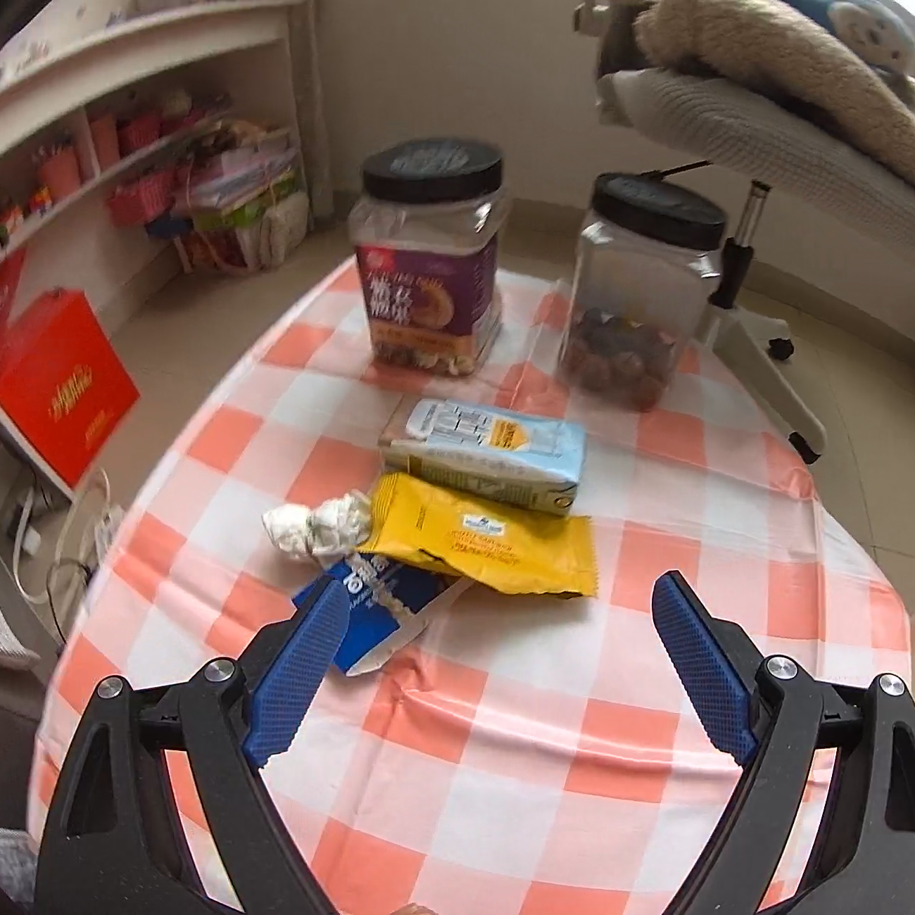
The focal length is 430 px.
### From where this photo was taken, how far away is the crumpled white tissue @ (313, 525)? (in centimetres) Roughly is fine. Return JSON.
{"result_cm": 22}

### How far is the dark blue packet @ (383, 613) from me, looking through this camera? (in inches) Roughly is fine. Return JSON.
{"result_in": 8}

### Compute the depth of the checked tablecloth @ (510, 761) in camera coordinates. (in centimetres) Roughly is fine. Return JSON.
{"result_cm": 19}

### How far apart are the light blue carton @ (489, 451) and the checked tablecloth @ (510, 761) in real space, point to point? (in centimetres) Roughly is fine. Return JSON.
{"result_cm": 17}

